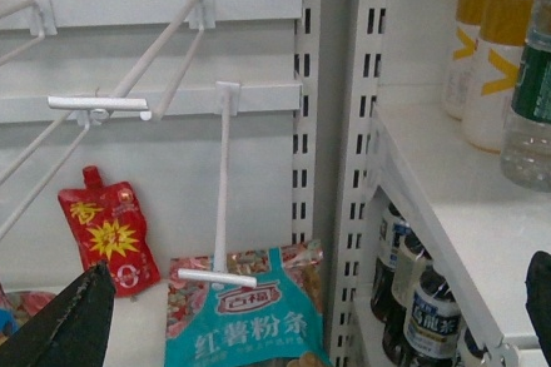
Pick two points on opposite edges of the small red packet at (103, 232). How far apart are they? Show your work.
Physical size ≈ 8.7 cm
Edges: (78, 242), (144, 218)
Size in pixels = √((144 - 78)² + (242 - 218)²) = 70 px
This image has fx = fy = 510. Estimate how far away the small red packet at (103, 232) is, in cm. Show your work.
Depth = focal length × physical size / size in pixels = 510 × 8.7 / 70 = 63.4 cm
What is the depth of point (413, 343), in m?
0.521
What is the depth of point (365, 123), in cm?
59.8
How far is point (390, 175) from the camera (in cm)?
51.5
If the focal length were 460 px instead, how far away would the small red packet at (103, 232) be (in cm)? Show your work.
Depth = focal length × physical size / size in pixels = 460 × 8.7 / 70 = 57.2 cm
